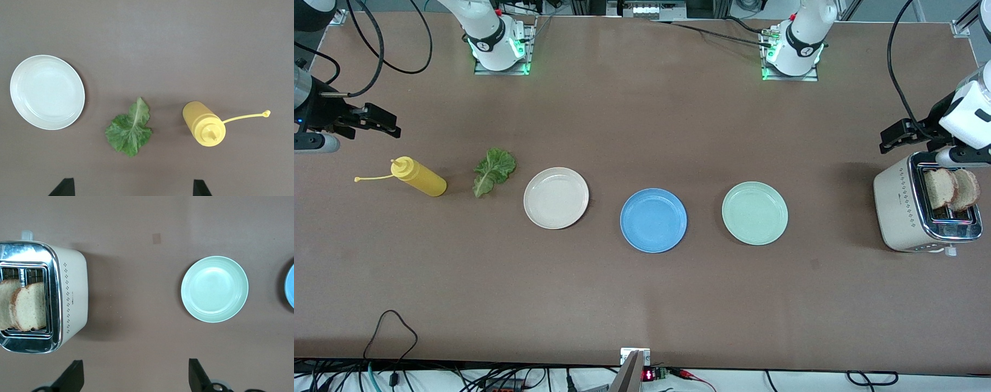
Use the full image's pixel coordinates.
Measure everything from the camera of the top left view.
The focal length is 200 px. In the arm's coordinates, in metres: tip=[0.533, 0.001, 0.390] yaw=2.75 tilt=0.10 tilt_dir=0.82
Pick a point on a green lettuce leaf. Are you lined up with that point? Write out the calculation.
Green lettuce leaf: pixel (130, 129)
Spot straight below the gripper: (148, 103)
Gap right in the image ~ -0.052 m
Gap up in the image ~ -0.067 m
Image right, in the arm's axes = (cos(yaw), sin(yaw)) = (cos(2.75), sin(2.75)) = (-0.924, 0.382)
Image up, in the arm's axes = (-sin(yaw), cos(yaw)) = (-0.382, -0.924)
Move = gap right * image right + gap up * image up = -0.052 * (-0.924, 0.382) + (-0.067) * (-0.382, -0.924) = (0.074, 0.042) m
Target = tip + move = (0.533, 0.001) + (0.074, 0.042) = (0.607, 0.043) m
Length of the move = sqrt(0.074**2 + 0.042**2) = 0.085 m
Lined up (within 0.02 m)? 0.085 >= 0.02, so no
